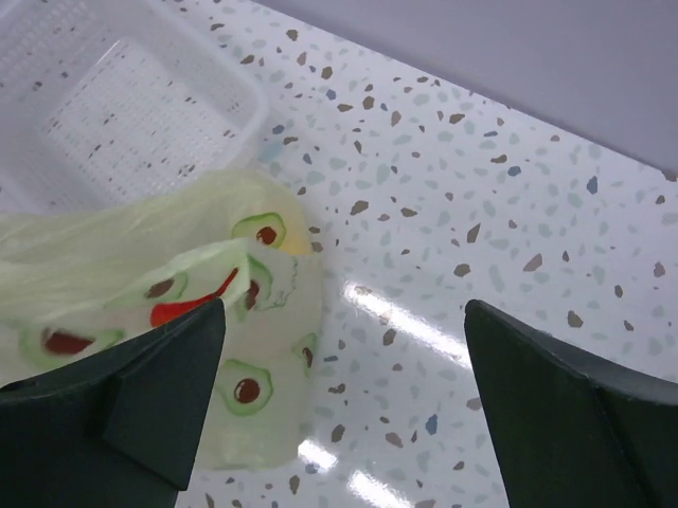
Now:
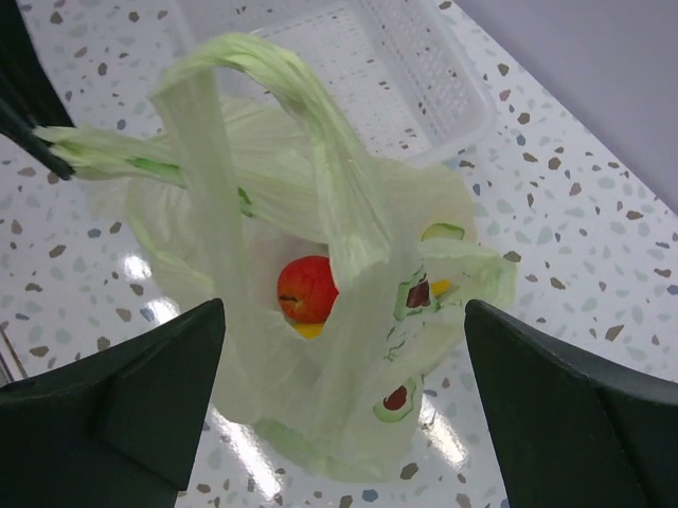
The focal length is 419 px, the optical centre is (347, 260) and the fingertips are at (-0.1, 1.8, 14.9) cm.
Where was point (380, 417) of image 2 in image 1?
[238, 412]
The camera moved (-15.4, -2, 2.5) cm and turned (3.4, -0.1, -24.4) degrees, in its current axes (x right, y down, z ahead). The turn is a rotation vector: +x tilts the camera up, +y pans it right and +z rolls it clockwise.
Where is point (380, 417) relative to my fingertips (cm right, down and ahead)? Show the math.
Same point in image 1: (238, 412)
Lens distortion: small
With the camera's turn undone = (238, 412) rotated by (-3.4, 0.1, 24.4) degrees = (177, 380)
Parallax in x = 177 − 380 = -203 px
Pixels from centre = 177 − 347 = -170 px
Depth = (focal length × move right − pixels from centre × move ahead) / parallax = (419 × (-15.4) − (-170) × 2.5) / (-203) = (-6452.6 − (-425)) / (-203) = -6027.6 / (-203) = 29.7 cm
Right of the camera = (x − centre x) × depth / focal length = (380 − 347) × 29.7 / 419 = 2.3 cm
Down from the camera = (y − centre y) × depth / focal length = (417 − 260) × 29.7 / 419 = 11.1 cm
Offset = (right, down, depth) − fingertips = (2.3, 11.1, 29.7) − (-0.1, 1.8, 14.9) = (2.4, 9.3, 14.8) cm
If I closed now, would that point be between the fingertips? no
